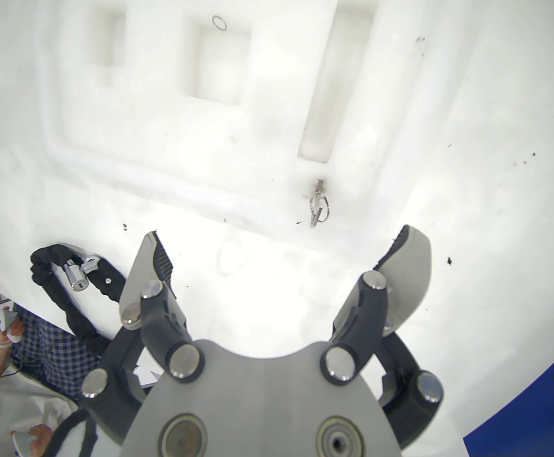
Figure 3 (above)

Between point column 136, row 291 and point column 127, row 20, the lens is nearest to point column 136, row 291.
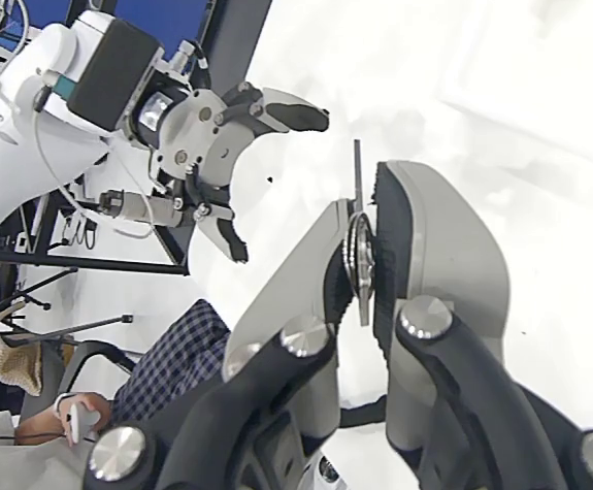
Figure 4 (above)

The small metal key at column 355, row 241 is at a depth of 11.3 centimeters.
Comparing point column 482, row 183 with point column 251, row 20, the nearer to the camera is point column 482, row 183.
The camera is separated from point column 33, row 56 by 42.1 centimeters.
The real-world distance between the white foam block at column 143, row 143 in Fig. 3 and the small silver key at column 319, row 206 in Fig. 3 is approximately 14.8 centimeters.
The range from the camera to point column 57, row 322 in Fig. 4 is 350.8 centimeters.
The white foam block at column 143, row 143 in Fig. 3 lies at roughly 16.4 centimeters from the camera.
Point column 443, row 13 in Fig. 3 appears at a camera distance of 9.7 centimeters.
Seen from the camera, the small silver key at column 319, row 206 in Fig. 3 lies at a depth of 15.2 centimeters.
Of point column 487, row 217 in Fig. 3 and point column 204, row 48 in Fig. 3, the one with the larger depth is point column 487, row 217 in Fig. 3.
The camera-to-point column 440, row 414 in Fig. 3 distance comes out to 25.1 centimeters.
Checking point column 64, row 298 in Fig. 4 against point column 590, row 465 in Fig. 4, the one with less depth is point column 590, row 465 in Fig. 4.
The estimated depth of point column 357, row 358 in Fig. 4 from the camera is 50.5 centimeters.
